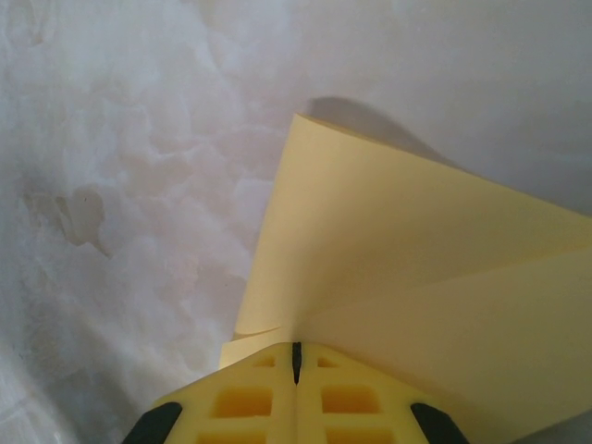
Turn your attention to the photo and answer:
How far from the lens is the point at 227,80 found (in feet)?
0.318

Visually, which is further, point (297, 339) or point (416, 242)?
point (297, 339)

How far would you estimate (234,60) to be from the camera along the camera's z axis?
95mm

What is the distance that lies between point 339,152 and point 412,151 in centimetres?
1.6

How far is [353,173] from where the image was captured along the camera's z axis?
7.9cm

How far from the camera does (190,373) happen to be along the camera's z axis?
0.409 ft

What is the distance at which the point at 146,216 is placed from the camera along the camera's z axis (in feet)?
0.413

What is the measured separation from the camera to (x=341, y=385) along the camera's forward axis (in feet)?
0.231

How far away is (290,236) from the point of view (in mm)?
91

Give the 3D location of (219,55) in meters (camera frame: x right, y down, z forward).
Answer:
(-0.021, -0.046, 0.097)

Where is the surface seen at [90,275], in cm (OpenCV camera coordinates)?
(-8.8, 2.1, 15.5)

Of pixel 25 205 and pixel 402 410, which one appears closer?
pixel 402 410

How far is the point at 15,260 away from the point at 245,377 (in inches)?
7.69

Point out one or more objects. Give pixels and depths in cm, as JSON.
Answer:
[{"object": "paper", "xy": [398, 259], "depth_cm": 7.6}]

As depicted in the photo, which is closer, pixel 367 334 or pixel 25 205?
pixel 367 334

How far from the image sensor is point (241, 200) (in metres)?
0.100

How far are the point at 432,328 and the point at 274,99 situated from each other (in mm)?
64

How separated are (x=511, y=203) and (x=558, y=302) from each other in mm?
19
